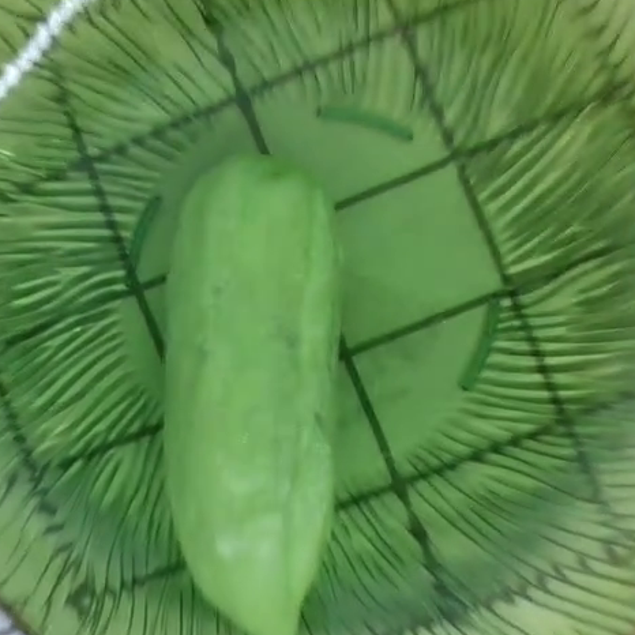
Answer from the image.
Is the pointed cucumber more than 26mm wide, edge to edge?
yes
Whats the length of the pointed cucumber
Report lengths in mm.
121mm
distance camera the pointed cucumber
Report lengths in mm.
303mm
